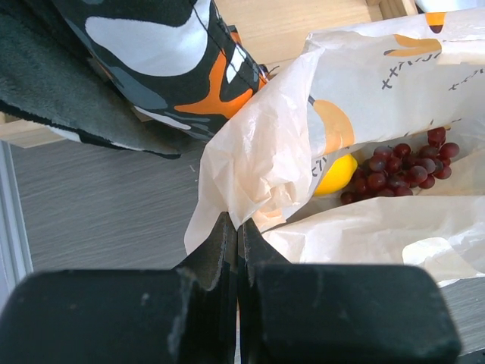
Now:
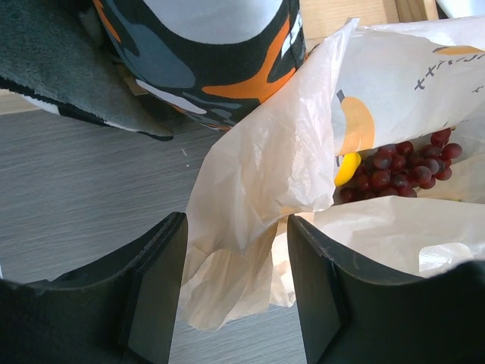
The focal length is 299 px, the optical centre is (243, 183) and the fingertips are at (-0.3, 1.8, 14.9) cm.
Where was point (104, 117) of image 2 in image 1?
[111, 138]
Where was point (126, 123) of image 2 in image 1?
[131, 143]
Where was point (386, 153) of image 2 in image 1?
[380, 156]
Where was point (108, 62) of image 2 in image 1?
[113, 94]
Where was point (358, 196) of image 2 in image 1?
[356, 198]
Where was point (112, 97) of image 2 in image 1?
[116, 122]
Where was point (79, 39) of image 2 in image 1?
[85, 78]
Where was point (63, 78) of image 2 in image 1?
[73, 109]
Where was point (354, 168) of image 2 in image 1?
[350, 173]
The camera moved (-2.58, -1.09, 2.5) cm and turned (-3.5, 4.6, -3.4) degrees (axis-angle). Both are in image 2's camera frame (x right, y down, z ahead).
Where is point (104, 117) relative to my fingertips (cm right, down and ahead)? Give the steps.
In image 1: (111, 138)
Lens distortion: small
Corrected for the turn = (111, 138) rotated by (3.5, -4.6, 3.4) degrees = (83, 108)
Disparity in x = 83 - 104 = -21 px
Pixels from centre = 83 - 243 = -160 px
Depth = (focal length · move right - pixels from centre · move ahead) / disparity = (299 · (-2.58) - (-160) · 2.5) / (-21) = (-771.42 - (-400)) / (-21) = -371.42 / (-21) = 17.7 cm
Right of the camera = (x - centre x) · depth / focal length = (104 - 243) · 17.7 / 299 = -8.2 cm
Down from the camera = (y - centre y) · depth / focal length = (117 - 183) · 17.7 / 299 = -3.9 cm
Offset = (right, down, depth) - fingertips = (-8.2, -3.9, 17.7) - (-0.3, 1.8, 14.9) = (-7.9, -5.7, 2.8) cm
If I closed now, would that point be between the fingertips? no
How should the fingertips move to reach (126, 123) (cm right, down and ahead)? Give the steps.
In image 1: (131, 143)
Lens distortion: small
Corrected for the turn = (131, 143) rotated by (3.5, -4.6, 3.4) degrees = (105, 115)
Disparity in x = 105 - 126 = -21 px
Pixels from centre = 105 - 243 = -138 px
Depth = (focal length · move right - pixels from centre · move ahead) / disparity = (299 · (-2.58) - (-138) · 2.5) / (-21) = (-771.42 - (-345)) / (-21) = -426.42 / (-21) = 20.3 cm
Right of the camera = (x - centre x) · depth / focal length = (126 - 243) · 20.3 / 299 = -7.9 cm
Down from the camera = (y - centre y) · depth / focal length = (123 - 183) · 20.3 / 299 = -4.1 cm
Offset = (right, down, depth) - fingertips = (-7.9, -4.1, 20.3) - (-0.3, 1.8, 14.9) = (-7.6, -5.9, 5.4) cm
If I closed now, would that point be between the fingertips? no
